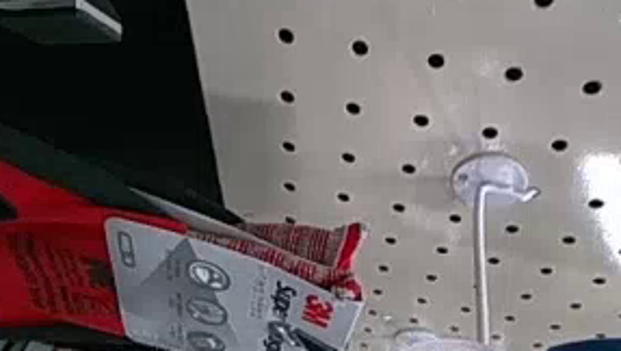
### please estimate depth for the point at [345, 267]
A. 63.0 centimeters
B. 14.7 centimeters
C. 130.7 centimeters
D. 30.4 centimeters
B

### please estimate depth for the point at [578, 139]
A. 37.8 centimeters
B. 77.7 centimeters
C. 18.4 centimeters
C

### please estimate depth for the point at [412, 31]
A. 9.5 centimeters
B. 5.3 centimeters
C. 17.0 centimeters
C

